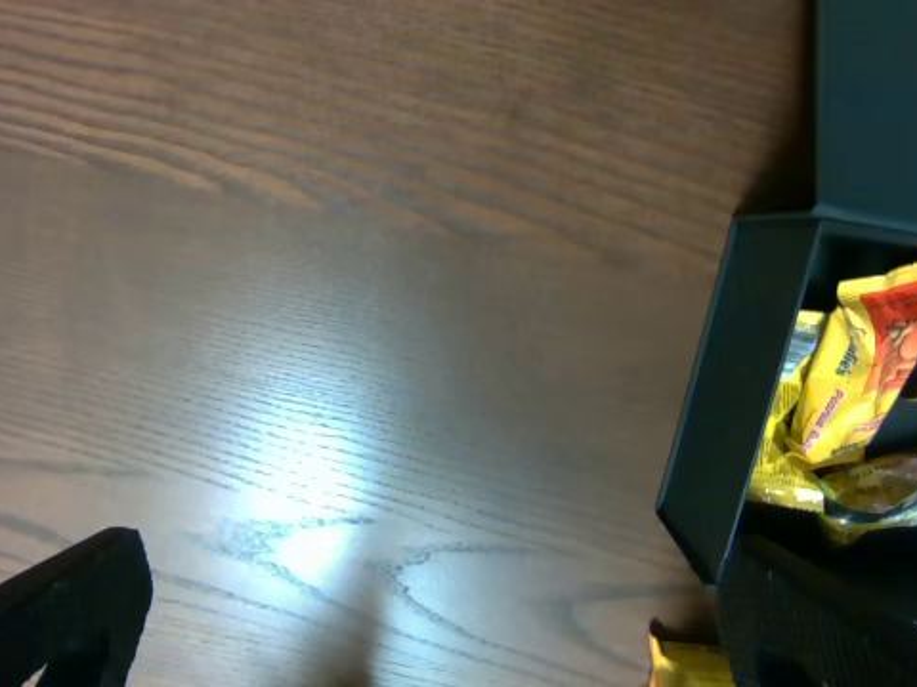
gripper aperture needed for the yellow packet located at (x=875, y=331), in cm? Somewhere near 4.4 centimetres.
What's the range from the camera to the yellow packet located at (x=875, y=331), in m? Roughly 0.294 metres.
